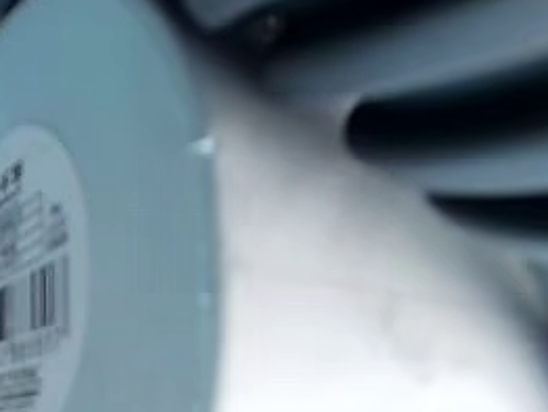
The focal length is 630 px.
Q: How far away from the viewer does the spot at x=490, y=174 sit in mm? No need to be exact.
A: 59
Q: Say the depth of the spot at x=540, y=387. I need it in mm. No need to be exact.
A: 74
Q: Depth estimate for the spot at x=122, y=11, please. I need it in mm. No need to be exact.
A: 66
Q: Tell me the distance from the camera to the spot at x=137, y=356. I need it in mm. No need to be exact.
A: 59
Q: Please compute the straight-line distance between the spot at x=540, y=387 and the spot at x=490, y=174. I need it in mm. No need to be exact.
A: 29
